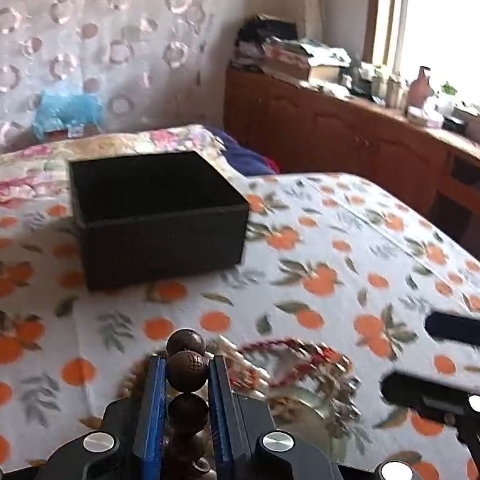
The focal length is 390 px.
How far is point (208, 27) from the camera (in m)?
1.95
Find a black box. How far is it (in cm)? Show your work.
Position in the image: (151, 217)
Edges: (76, 226), (248, 207)
Apparent size = √((248 - 76)² + (226 - 207)²) = 173 px
True size ≈ 12.5 cm
Distance from the camera = focal length × true size / apparent size = 390 × 12.5 / 173 = 28.2 cm
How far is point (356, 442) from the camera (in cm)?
19.1
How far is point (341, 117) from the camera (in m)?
1.51
